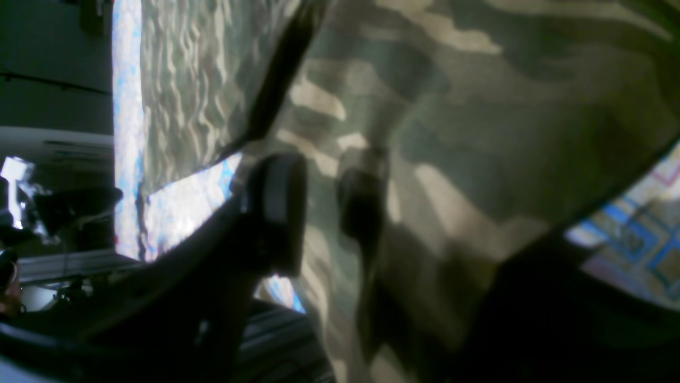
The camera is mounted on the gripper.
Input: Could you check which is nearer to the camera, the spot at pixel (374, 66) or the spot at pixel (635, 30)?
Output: The spot at pixel (635, 30).
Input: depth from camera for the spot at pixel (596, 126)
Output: Approximately 66 mm.
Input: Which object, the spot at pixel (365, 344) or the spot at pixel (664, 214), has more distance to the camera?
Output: The spot at pixel (365, 344).
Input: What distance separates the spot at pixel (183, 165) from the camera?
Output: Approximately 262 mm.
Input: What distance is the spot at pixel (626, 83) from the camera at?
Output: Approximately 63 mm.
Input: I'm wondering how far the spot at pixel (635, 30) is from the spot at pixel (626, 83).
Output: Approximately 11 mm.
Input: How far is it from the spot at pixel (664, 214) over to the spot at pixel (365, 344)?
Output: Approximately 95 mm.
